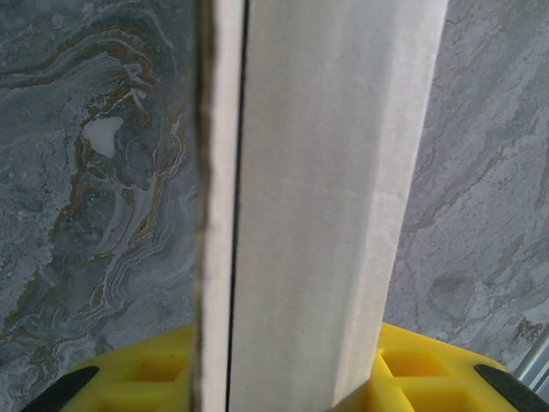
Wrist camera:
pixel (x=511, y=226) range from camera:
19.5 centimeters
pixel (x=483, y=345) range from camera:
21.9 centimeters
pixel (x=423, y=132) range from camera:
17.7 centimeters
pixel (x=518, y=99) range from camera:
17.4 centimeters
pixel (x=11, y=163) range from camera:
17.3 centimeters
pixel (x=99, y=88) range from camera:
16.4 centimeters
